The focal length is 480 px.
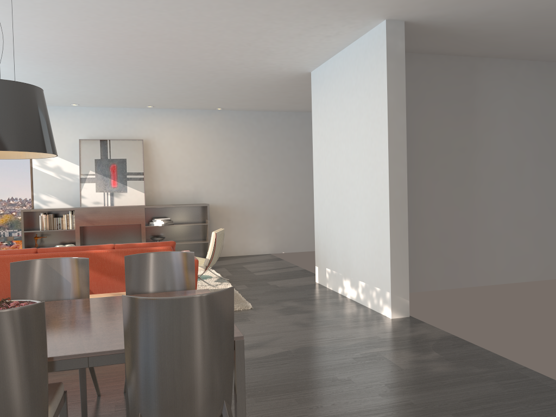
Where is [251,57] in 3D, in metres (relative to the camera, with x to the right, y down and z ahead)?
(-0.35, -1.93, 6.31)

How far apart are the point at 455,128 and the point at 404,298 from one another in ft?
8.71

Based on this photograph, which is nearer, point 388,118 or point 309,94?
point 388,118

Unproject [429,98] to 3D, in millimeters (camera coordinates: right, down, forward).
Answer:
(2011, -1408, 6380)

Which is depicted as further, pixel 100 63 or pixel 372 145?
pixel 100 63

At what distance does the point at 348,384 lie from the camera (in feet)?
11.2

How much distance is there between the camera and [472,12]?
4.89m

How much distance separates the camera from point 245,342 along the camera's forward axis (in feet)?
14.5

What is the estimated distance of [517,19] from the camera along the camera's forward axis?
5.13 metres

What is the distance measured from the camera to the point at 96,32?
522 centimetres

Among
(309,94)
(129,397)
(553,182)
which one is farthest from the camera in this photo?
(309,94)

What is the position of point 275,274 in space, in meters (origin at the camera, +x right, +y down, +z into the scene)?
(-0.05, 1.17, 8.02)

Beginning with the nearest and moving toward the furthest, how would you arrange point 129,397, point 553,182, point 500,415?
point 129,397
point 500,415
point 553,182

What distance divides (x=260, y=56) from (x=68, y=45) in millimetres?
2315

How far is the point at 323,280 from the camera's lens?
274 inches

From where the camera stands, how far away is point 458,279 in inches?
258

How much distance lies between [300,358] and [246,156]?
22.8ft

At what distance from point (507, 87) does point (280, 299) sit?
14.1 ft

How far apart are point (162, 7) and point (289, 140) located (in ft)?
20.9

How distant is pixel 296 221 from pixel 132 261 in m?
7.63

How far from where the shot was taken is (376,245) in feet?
17.7

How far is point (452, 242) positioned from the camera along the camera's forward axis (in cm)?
652
